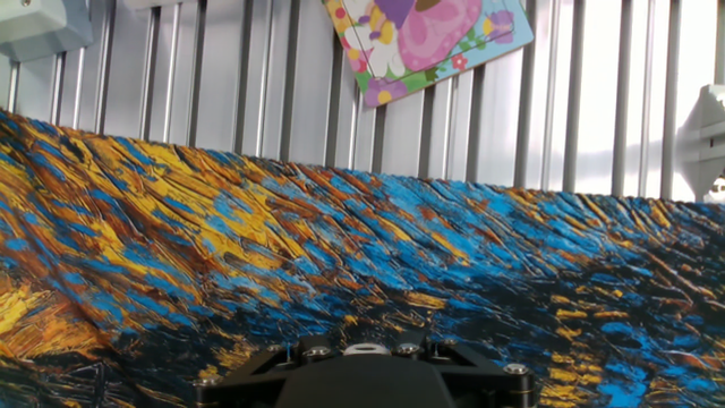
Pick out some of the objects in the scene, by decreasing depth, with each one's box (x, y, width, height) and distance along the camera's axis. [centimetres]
colorful painted cloth: [0, 113, 725, 294], 43.9 cm
colorful floral puzzle board: [323, 0, 211, 107], 43.1 cm

